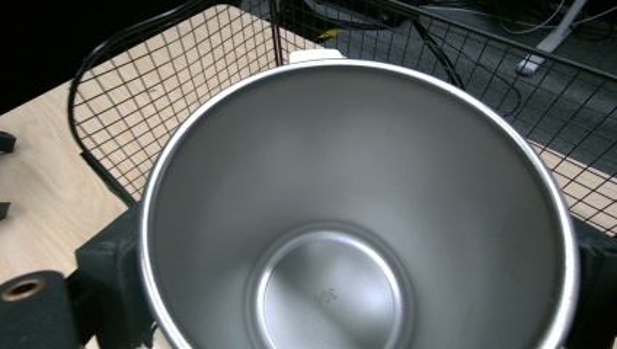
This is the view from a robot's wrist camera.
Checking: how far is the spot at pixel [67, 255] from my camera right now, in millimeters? 287
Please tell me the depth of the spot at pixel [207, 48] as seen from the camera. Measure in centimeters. 47.5
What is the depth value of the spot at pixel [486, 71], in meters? 1.371
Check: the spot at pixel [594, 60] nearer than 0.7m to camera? nope
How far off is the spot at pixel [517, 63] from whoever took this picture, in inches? 56.1
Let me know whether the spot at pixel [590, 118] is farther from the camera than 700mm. yep
